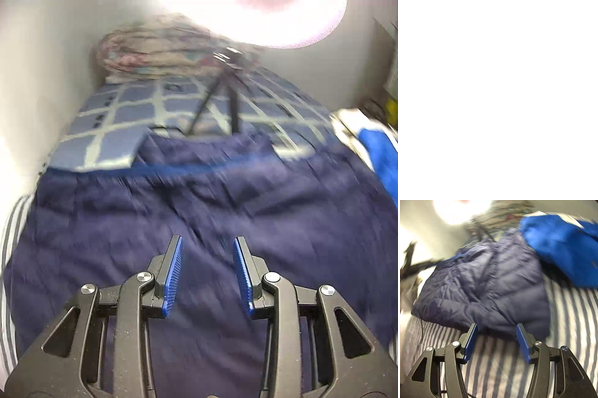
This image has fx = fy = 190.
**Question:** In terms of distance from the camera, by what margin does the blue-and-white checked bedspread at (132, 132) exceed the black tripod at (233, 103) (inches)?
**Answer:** 4.6 inches

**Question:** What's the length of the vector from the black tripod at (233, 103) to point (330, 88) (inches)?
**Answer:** 62.9 inches

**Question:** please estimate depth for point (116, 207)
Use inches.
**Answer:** 8.6 inches

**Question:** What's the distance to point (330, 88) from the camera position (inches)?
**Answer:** 44.4 inches

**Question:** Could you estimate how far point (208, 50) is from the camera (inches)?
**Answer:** 24.4 inches

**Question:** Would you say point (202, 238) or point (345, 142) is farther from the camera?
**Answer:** point (345, 142)

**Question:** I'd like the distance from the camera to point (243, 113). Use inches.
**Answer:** 19.2 inches

